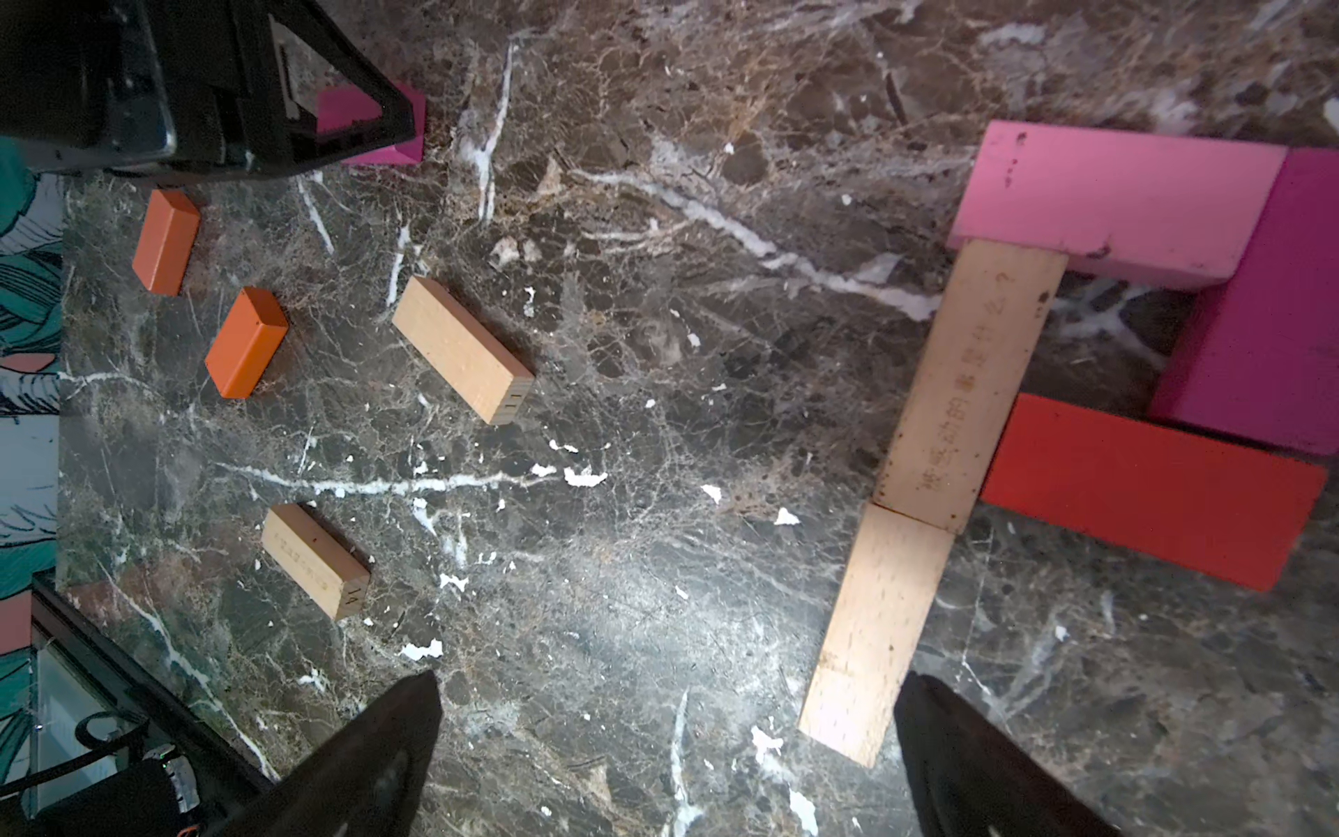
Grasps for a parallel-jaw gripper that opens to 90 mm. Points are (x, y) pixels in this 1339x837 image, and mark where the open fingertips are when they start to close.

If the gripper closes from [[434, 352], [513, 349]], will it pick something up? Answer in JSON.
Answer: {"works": false, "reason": "too_narrow"}

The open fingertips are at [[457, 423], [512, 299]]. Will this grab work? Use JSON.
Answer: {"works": true}

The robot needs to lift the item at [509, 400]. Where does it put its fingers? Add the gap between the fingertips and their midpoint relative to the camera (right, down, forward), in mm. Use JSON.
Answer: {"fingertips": [[446, 392], [492, 301]], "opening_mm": 48, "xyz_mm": [-91, -36, 220]}

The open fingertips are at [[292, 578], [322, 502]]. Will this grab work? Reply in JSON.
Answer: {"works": true}

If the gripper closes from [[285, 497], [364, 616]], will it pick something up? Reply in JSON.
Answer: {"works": true}

